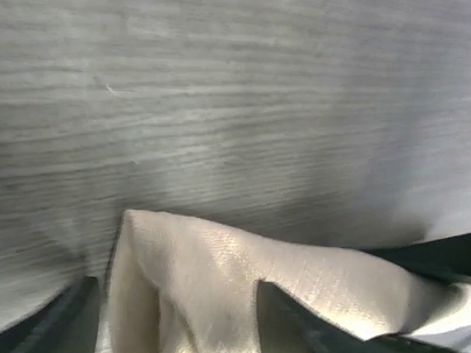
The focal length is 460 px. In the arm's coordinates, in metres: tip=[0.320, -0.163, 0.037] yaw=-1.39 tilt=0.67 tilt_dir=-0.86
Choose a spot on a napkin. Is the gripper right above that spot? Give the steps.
Napkin: pixel (198, 298)
Going straight down, the gripper lands at: (176, 286)
Error right in the picture ≈ 0.006 m
Error up in the picture ≈ -0.005 m
Picture right, in the arm's axes = (cos(yaw), sin(yaw)) = (cos(-1.39), sin(-1.39)) = (0.180, -0.984)
Picture up, in the arm's axes = (-sin(yaw), cos(yaw)) = (0.984, 0.180)
Move = error right * picture right + error up * picture up = 0.006 * (0.180, -0.984) + (-0.005) * (0.984, 0.180) = (-0.004, -0.007) m
New position = tip + move = (0.320, -0.163) + (-0.004, -0.007) = (0.316, -0.170) m
Length of the move = sqrt((-0.004)^2 + (-0.007)^2) = 0.008 m
Lined up (within 0.02 m)? 0.008 < 0.02, so yes
